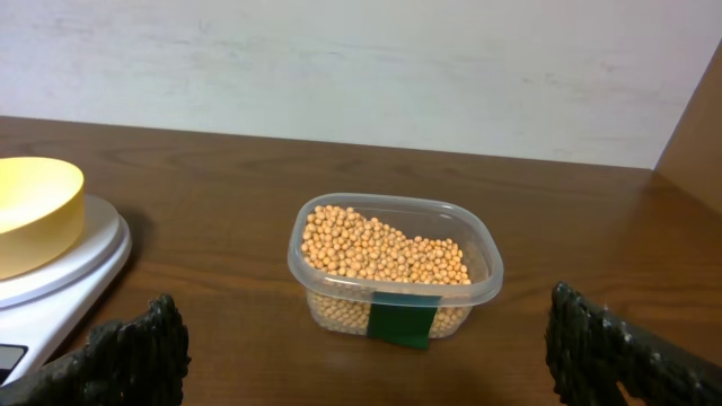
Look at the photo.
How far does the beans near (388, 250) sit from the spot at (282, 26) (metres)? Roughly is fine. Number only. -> 0.40
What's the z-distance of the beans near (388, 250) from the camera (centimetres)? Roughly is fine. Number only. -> 29
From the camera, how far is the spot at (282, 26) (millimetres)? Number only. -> 524
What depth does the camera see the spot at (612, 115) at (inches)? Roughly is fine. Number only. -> 24
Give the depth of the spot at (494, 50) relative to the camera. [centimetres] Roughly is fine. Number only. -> 55
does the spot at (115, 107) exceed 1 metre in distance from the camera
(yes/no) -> no
